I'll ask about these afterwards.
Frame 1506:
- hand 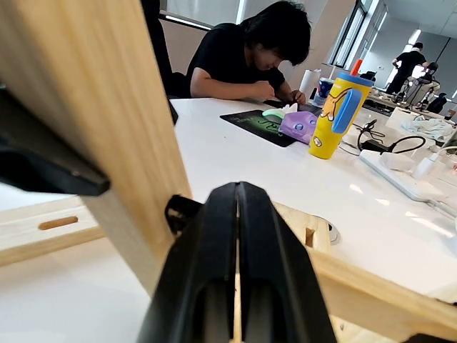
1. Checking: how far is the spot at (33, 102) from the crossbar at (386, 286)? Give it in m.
0.151
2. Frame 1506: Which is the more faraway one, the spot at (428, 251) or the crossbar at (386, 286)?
spot at (428, 251)
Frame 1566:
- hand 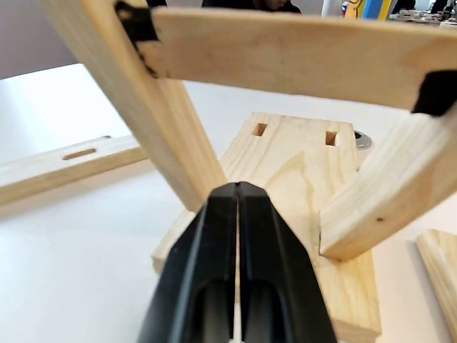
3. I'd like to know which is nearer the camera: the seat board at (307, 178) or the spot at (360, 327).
spot at (360, 327)
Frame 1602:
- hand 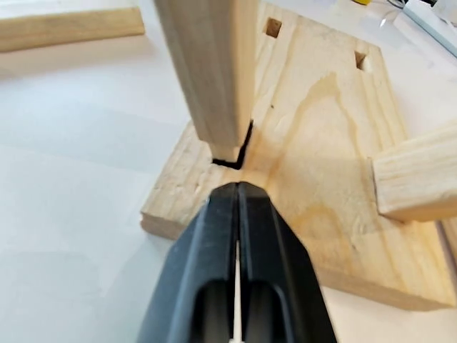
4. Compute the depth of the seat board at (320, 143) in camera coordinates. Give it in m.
0.129
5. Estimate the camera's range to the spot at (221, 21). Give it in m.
0.053
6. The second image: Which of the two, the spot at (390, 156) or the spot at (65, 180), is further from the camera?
spot at (65, 180)
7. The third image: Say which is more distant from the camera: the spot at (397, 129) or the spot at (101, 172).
spot at (397, 129)
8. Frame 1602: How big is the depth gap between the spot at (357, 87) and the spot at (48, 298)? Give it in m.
0.086
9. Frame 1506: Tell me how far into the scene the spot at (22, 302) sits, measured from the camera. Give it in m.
0.166
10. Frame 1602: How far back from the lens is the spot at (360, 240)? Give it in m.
0.102
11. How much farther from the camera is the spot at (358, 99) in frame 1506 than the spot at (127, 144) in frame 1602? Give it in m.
0.359
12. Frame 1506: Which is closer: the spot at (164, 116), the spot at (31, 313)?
spot at (164, 116)
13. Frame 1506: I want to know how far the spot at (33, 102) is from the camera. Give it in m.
0.066
